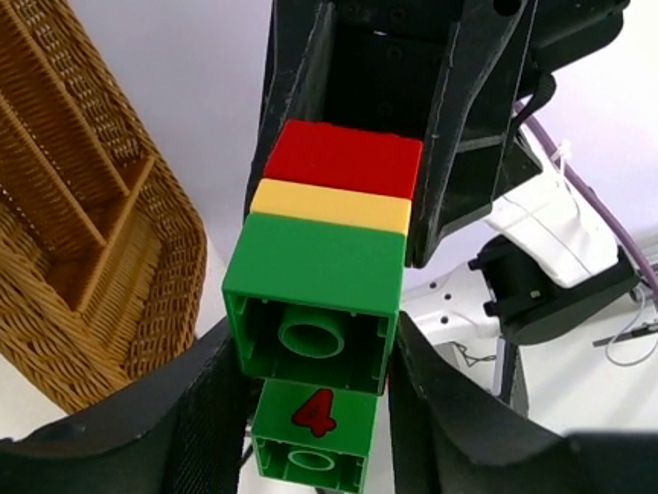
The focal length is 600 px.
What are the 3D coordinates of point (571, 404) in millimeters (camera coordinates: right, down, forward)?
(454, 294, 1099)

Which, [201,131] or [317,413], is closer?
[317,413]

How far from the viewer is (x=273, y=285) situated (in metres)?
0.102

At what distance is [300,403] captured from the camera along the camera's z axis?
143 mm

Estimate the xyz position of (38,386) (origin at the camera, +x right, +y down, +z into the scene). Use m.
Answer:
(-0.216, 0.104, 0.445)

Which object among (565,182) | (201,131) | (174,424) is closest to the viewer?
(174,424)

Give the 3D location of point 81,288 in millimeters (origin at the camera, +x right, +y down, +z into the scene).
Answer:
(-184, 31, 445)

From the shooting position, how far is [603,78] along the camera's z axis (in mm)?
724

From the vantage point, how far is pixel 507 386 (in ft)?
2.503

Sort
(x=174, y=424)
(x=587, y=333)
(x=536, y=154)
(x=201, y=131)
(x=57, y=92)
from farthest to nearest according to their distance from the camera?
(x=587, y=333), (x=201, y=131), (x=57, y=92), (x=536, y=154), (x=174, y=424)

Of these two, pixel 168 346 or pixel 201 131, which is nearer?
pixel 168 346

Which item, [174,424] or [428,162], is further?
[428,162]

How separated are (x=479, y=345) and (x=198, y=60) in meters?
0.529

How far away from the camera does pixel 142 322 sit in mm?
591

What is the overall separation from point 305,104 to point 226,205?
2.246 feet

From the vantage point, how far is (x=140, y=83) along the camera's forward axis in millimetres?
724

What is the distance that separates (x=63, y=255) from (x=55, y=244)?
10 mm

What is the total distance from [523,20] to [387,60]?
0.141 feet

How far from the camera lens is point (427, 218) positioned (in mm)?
137

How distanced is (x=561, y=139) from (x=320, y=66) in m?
0.680

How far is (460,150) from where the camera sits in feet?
0.604

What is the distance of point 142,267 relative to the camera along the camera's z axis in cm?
63.8

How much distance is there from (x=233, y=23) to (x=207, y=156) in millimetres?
175
